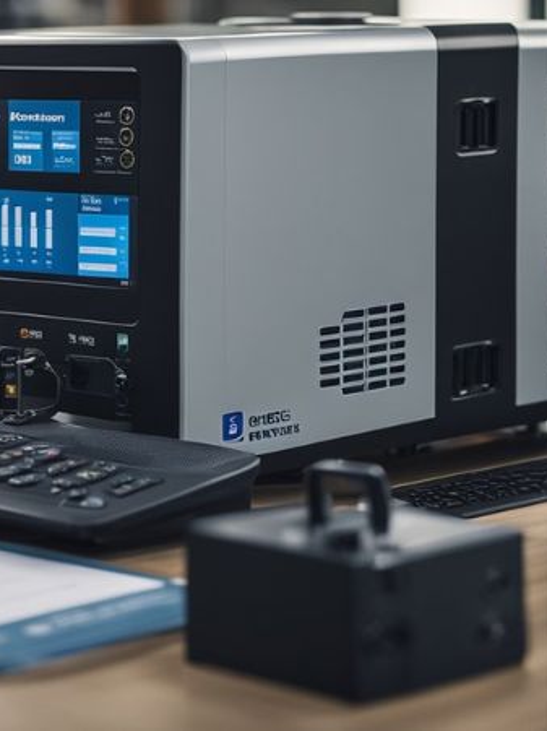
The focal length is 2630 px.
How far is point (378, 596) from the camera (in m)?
1.434
